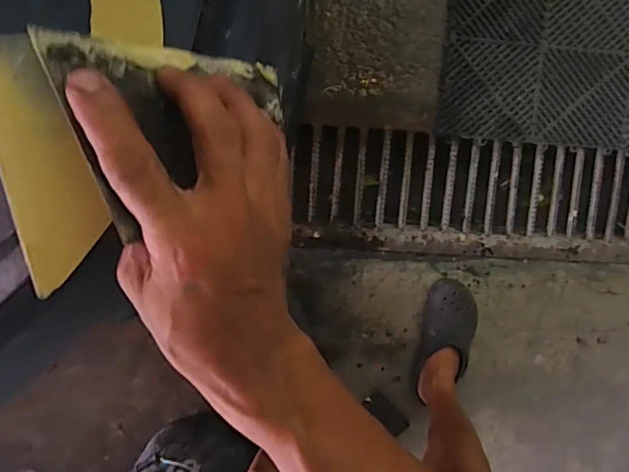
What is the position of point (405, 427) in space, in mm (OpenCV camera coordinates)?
(213, 431, 1116)

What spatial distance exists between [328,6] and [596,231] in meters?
0.765

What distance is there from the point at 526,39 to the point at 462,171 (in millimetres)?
306

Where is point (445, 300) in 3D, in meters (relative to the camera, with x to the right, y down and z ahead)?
(0.278, 0.134, 0.993)

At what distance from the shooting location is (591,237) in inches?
40.18

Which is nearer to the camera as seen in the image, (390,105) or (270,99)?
(270,99)

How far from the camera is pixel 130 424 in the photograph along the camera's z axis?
3.695 feet

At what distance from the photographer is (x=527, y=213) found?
101.6 centimetres

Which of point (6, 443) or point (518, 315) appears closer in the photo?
point (518, 315)

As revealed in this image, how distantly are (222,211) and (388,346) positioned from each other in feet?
2.929

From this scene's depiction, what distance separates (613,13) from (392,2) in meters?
0.478

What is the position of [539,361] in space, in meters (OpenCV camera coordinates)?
(0.500, 0.276, 1.035)

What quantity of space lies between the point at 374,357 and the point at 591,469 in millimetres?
579

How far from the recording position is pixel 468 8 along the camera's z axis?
91.1 cm

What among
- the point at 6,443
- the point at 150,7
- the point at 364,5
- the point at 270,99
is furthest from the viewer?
the point at 6,443

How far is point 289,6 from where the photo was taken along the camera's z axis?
420mm

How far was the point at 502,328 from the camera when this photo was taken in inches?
40.61

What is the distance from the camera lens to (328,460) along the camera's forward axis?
0.840 ft

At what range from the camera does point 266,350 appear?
0.265 metres

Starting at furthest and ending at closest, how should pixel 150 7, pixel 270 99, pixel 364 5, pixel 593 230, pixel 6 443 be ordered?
pixel 6 443 → pixel 593 230 → pixel 364 5 → pixel 270 99 → pixel 150 7

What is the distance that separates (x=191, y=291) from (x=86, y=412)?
1.047m

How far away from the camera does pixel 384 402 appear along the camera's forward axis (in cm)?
108.1

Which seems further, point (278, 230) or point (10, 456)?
point (10, 456)
